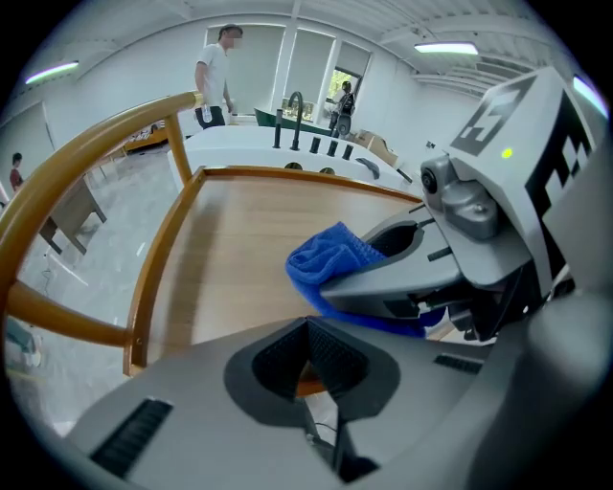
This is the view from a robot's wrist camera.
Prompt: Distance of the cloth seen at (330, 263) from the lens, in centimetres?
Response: 10.4cm

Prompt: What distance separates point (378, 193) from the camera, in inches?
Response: 11.5in

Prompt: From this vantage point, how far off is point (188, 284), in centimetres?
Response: 11.6cm

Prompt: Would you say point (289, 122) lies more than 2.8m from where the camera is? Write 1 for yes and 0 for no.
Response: 0

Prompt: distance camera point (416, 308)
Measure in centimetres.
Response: 6.5cm

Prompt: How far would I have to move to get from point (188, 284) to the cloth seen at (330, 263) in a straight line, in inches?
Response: 5.3in

